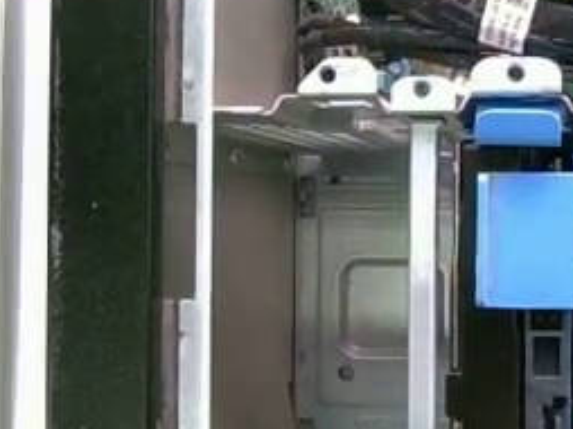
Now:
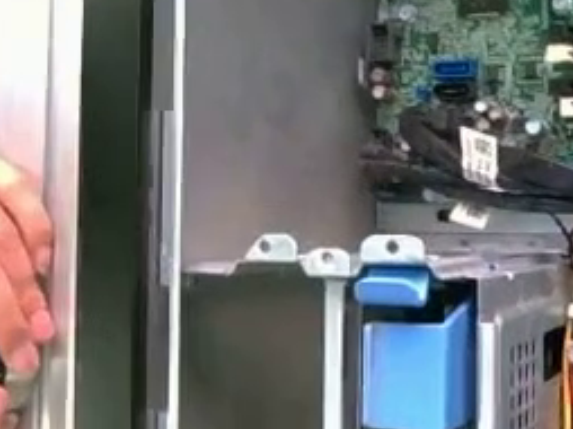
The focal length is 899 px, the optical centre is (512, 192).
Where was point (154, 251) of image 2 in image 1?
[173, 75]
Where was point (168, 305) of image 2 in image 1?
[194, 151]
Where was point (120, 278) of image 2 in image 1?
[128, 110]
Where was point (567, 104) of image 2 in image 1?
out of view
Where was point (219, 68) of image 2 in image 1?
out of view
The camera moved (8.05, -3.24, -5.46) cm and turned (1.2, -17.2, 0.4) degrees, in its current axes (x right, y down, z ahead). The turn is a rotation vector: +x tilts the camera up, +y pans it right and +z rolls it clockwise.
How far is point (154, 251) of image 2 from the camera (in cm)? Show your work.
Same point in image 1: (173, 75)
Lens distortion: small
Corrected for the turn = (173, 75) rotated by (-1.2, 17.2, -0.4) degrees = (457, 102)
Disparity in x = 457 − 154 = 303 px
Pixels from centre = 457 − 512 = -55 px
Depth = (focal length × move right − pixels from centre × move ahead) ÷ disparity = (899 × 8.05 − (-55) × (-5.46)) ÷ 303 = (7236.95 − 300.3) ÷ 303 = 6936.65 ÷ 303 = 22.9 cm
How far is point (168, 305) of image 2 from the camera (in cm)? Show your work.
Same point in image 1: (194, 151)
Lens distortion: small
Corrected for the turn = (194, 151) rotated by (-1.2, 17.2, -0.4) degrees = (476, 173)
Disparity in x = 476 − 168 = 308 px
Pixels from centre = 476 − 512 = -36 px
Depth = (focal length × move right − pixels from centre × move ahead) ÷ disparity = (899 × 8.05 − (-36) × (-5.46)) ÷ 308 = (7236.95 − 196.56) ÷ 308 = 7040.39 ÷ 308 = 22.9 cm
